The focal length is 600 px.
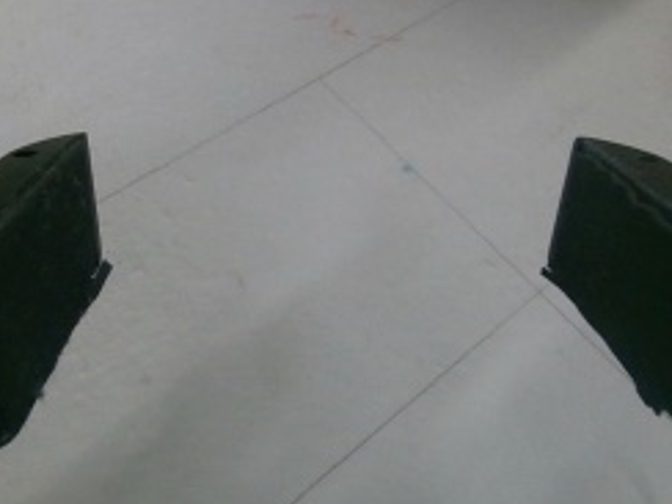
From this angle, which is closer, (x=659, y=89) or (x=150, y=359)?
(x=150, y=359)

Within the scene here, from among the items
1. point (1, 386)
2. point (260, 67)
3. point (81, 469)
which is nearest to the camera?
point (1, 386)

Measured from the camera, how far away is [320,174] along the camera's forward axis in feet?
0.571

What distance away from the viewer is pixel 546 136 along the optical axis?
0.189 metres

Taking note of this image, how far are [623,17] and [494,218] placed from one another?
103 millimetres

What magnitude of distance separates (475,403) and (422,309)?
0.026m

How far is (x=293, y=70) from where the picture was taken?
192 mm

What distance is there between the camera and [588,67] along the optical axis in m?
0.204

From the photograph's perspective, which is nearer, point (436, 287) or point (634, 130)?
point (436, 287)

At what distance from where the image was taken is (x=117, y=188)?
0.540 ft

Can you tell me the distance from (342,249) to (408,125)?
0.161ft

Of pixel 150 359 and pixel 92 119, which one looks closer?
pixel 150 359

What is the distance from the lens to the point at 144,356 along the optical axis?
143 mm

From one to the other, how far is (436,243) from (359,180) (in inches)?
1.13

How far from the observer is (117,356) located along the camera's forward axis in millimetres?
143

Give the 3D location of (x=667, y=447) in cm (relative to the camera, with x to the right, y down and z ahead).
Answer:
(7.7, 4.6, 14.9)

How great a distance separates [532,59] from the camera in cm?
20.4

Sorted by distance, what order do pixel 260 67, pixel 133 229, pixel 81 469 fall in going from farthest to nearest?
pixel 260 67, pixel 133 229, pixel 81 469

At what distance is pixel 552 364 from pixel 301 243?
0.231 ft

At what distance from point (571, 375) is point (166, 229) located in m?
0.111

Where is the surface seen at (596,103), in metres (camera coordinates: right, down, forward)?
(0.083, -0.048, 0.197)

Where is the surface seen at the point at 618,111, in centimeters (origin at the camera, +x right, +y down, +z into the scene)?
(9.0, -4.5, 19.7)

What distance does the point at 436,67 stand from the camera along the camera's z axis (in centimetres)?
19.8
